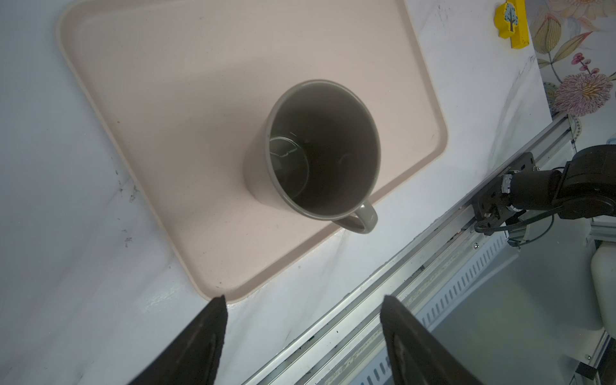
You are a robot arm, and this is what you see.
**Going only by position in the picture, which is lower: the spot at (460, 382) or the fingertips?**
In the picture, the spot at (460, 382) appears lower than the fingertips.

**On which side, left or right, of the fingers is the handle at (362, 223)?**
Pretty sure it's right.

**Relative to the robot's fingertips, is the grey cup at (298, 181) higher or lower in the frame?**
The grey cup at (298, 181) is higher in the frame.

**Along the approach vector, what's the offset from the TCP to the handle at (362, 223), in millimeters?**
Approx. 73mm.

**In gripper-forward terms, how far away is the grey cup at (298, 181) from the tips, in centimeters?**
About 15.4cm along the axis.

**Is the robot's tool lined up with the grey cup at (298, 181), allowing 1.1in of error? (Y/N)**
Y

